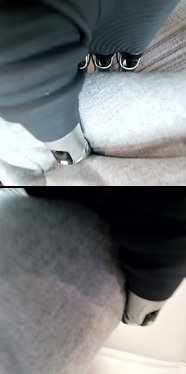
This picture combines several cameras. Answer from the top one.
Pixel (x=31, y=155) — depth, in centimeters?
Approximately 8.4 cm.
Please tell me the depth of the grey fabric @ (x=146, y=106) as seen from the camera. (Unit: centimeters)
Approximately 7.5 cm.
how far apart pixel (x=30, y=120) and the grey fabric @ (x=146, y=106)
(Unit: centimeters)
Approximately 6.6 cm.
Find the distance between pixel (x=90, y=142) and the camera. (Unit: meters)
Approximately 0.084 m.
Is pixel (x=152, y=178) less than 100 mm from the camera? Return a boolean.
True
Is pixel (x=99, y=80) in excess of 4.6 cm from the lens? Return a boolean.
True
